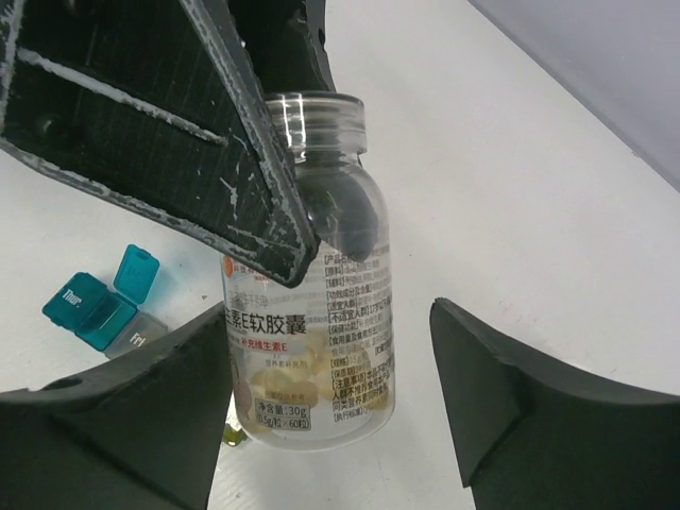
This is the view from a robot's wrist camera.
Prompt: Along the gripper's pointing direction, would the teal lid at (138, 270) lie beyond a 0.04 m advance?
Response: Yes

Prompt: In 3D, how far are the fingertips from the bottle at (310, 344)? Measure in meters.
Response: 0.045 m

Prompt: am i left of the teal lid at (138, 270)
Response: No

